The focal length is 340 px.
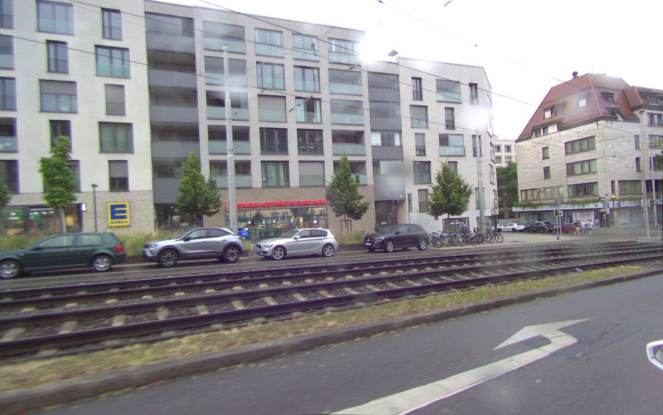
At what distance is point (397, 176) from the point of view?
35.2 meters

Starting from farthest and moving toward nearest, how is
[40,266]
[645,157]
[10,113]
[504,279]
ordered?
[645,157] → [10,113] → [40,266] → [504,279]

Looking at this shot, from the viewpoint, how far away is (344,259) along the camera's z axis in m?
12.7

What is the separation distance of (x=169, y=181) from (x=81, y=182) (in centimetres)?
596

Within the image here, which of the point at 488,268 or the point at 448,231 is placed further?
the point at 448,231

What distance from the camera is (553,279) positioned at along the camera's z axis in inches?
296

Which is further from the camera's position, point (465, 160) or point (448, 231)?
point (465, 160)

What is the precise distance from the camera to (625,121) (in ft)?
162

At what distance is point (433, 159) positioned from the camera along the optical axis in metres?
36.6

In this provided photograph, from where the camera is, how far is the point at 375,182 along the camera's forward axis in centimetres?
3432

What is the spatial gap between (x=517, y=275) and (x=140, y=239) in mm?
15581

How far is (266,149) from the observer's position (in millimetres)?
30711

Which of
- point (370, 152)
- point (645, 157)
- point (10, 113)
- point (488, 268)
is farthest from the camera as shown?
point (645, 157)

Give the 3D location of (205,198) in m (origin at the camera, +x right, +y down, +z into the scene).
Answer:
(-7.98, -0.69, 21.13)

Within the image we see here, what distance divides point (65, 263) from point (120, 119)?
18676mm

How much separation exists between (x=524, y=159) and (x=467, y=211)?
2879cm

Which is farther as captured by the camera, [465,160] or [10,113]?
[465,160]

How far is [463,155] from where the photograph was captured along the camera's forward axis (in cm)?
3796

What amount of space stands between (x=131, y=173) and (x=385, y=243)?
817 inches

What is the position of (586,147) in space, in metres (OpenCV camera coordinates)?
(36.44, -8.68, 49.14)

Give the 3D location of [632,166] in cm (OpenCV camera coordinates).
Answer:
(4342, -606, 4954)

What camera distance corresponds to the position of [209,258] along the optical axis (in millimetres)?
15550

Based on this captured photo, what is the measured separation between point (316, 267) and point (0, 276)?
10.1 m
